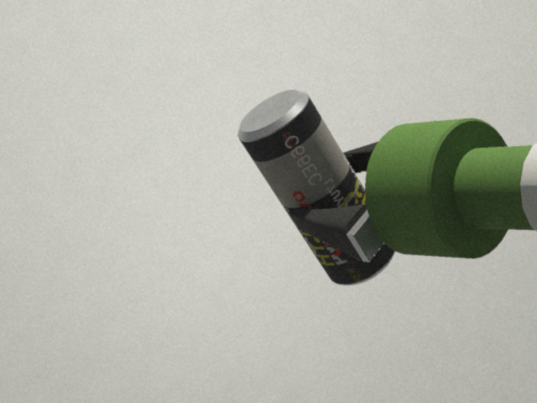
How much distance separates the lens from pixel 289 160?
58.3 cm

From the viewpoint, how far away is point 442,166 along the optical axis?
0.503m

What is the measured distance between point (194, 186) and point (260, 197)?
0.420 ft

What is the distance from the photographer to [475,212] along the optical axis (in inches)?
19.65

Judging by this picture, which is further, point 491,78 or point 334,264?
point 491,78

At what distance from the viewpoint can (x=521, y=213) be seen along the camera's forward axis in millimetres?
476

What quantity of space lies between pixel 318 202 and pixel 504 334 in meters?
1.122

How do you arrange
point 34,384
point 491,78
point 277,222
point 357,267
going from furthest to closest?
1. point 491,78
2. point 277,222
3. point 34,384
4. point 357,267

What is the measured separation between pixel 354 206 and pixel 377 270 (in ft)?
0.295

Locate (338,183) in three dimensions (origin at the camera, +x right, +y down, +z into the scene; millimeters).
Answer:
(45, -12, 598)

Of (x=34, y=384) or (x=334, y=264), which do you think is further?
(x=34, y=384)

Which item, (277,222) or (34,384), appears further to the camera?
(277,222)

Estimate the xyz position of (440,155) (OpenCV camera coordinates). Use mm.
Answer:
(93, -25, 502)

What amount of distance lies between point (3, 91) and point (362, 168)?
54.14 inches

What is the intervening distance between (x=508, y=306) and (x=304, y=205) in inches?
44.99

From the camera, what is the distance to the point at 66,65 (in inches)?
74.31

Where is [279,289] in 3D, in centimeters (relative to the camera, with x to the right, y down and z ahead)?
(2.0, 15.7, 165.6)

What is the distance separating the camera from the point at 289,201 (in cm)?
60.4

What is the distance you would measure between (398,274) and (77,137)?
67.3 cm

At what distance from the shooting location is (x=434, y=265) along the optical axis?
1688 millimetres

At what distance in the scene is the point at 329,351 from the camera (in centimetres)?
160.2

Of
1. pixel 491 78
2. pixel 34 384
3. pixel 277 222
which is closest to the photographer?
pixel 34 384

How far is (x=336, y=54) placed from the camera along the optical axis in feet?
6.296
